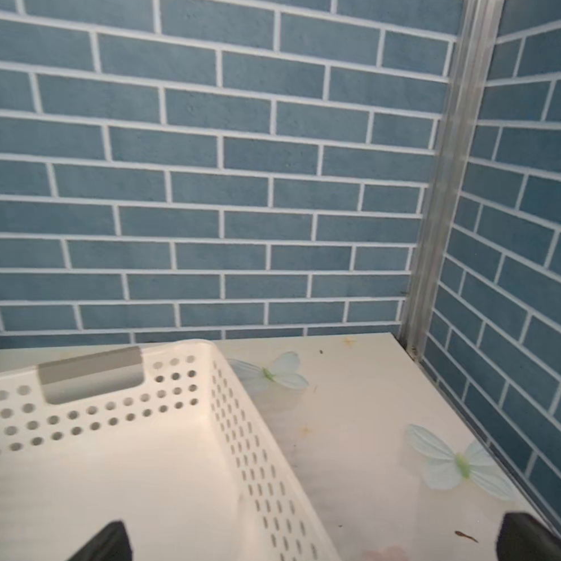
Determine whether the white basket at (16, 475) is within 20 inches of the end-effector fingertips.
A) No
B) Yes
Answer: B
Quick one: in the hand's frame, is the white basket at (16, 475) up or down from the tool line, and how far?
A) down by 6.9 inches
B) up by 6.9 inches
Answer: A
